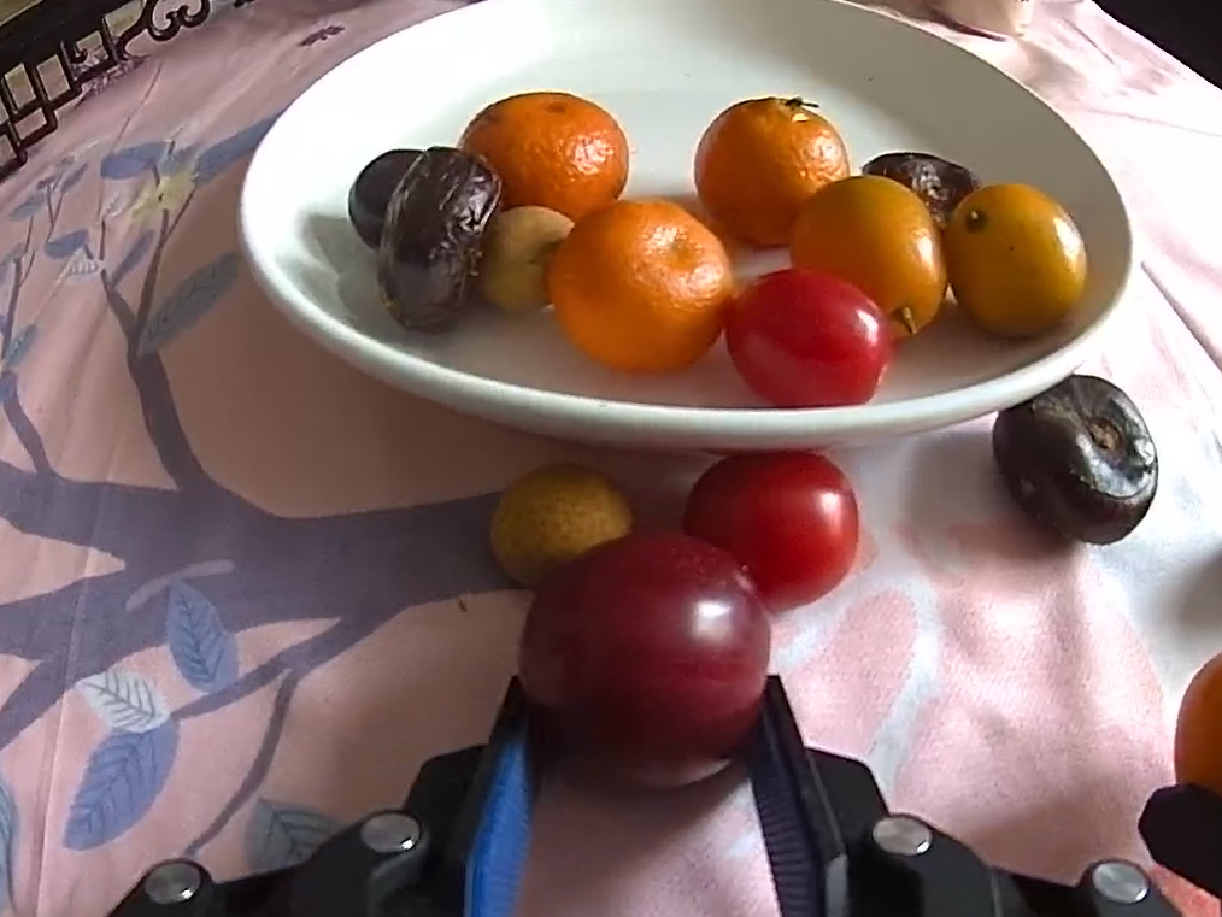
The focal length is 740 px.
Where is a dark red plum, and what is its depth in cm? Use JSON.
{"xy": [644, 650], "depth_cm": 10.1}
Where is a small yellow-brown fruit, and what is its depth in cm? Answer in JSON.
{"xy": [551, 519], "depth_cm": 12.9}
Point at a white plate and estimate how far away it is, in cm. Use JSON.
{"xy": [356, 137], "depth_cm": 20.6}
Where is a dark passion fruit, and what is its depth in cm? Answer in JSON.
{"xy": [1075, 471], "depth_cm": 13.4}
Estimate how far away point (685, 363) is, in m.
0.149
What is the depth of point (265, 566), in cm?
14.4
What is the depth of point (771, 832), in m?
0.100
